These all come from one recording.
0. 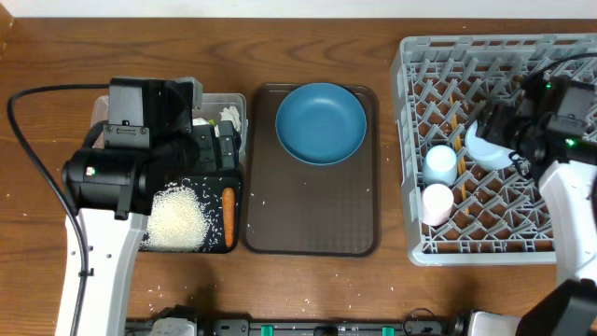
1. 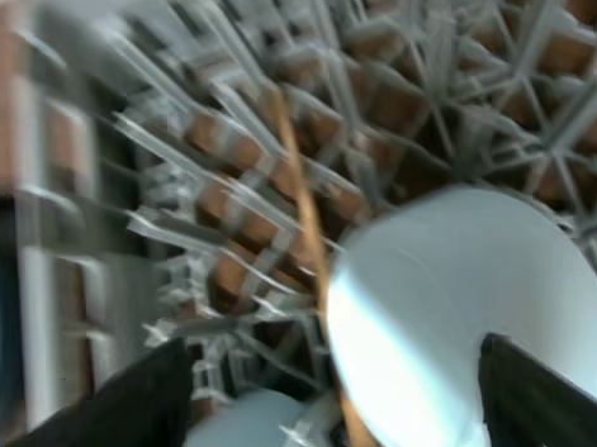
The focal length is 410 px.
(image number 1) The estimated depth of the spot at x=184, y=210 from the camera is 0.28m.
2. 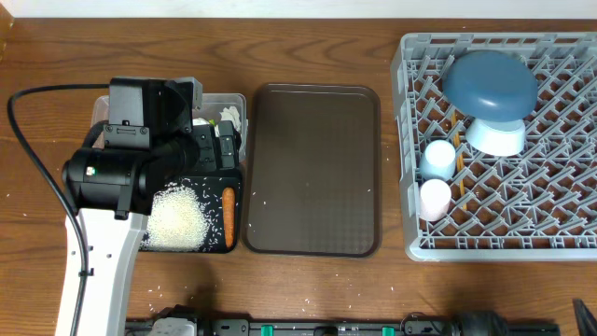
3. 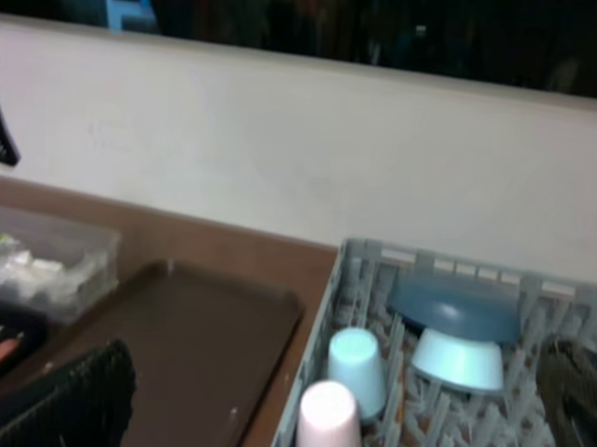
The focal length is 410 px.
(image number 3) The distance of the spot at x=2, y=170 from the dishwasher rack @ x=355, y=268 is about 0.94m.
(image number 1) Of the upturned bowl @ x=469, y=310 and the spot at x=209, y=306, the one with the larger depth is the spot at x=209, y=306.
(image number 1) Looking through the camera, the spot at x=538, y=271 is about 0.13m away.
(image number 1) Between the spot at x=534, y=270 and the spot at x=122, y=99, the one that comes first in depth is the spot at x=534, y=270.
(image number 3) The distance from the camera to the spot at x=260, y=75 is 0.81m.
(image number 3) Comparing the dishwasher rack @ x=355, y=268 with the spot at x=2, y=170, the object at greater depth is the spot at x=2, y=170.
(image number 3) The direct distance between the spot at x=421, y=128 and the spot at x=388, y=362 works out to 0.43m.
